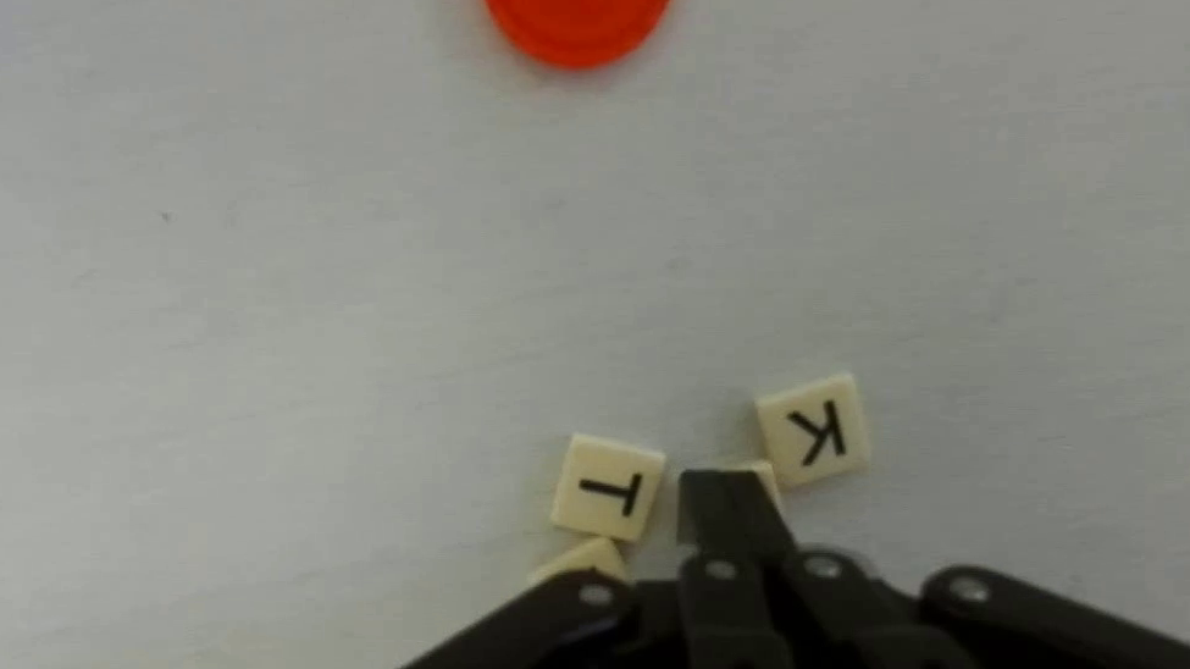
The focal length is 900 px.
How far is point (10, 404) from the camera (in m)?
0.17
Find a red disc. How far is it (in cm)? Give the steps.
Position in the image: (579, 17)
Edge pixels: (493, 23), (659, 23)
Apparent size = 659 − 493 = 166 px
Physical size ≈ 2.8 cm
Distance = focal length × physical size / apparent size = 900 × 2.8 / 166 = 15.2 cm
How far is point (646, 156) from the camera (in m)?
0.16
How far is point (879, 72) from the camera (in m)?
0.16
